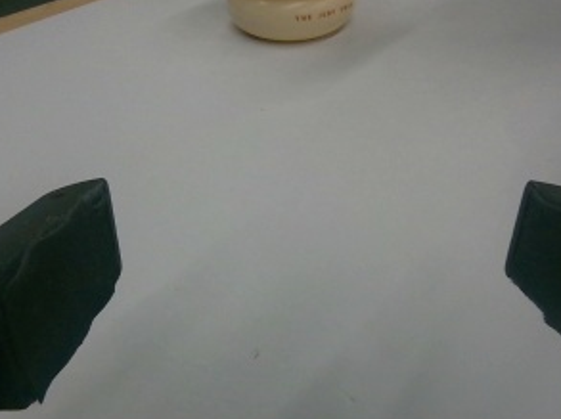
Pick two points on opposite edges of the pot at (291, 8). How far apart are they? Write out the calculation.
True size ≈ 9.5 cm
Edges: (230, 13), (353, 13)
Apparent size = 353 - 230 = 123 px
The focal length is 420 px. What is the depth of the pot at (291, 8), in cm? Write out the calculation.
Distance = focal length · true size / apparent size = 420 · 9.5 / 123 = 32.4 cm
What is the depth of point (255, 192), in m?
0.212
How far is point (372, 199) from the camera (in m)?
0.206
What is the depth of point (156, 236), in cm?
19.3
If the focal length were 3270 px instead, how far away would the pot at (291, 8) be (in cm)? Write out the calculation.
Distance = focal length · true size / apparent size = 3270 · 9.5 / 123 = 252.6 cm
